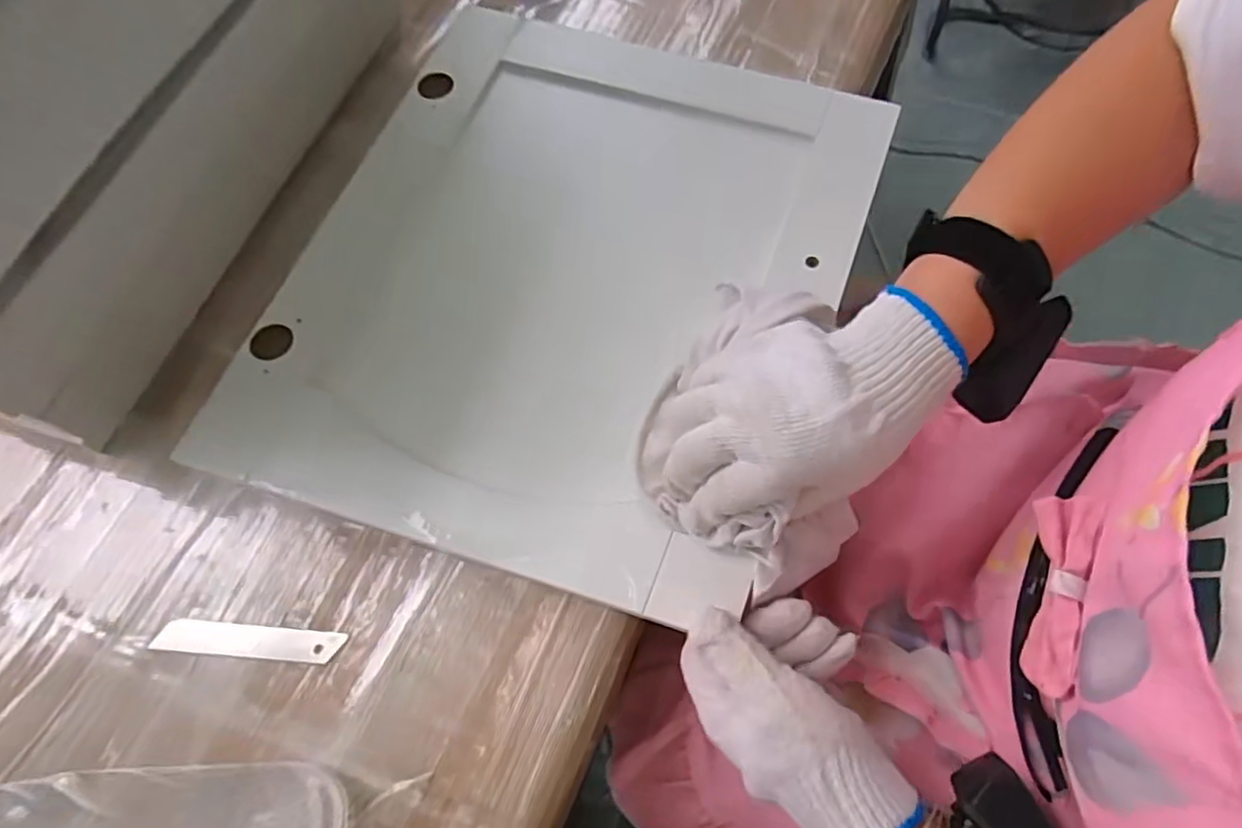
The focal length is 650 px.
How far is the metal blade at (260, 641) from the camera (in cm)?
34.9
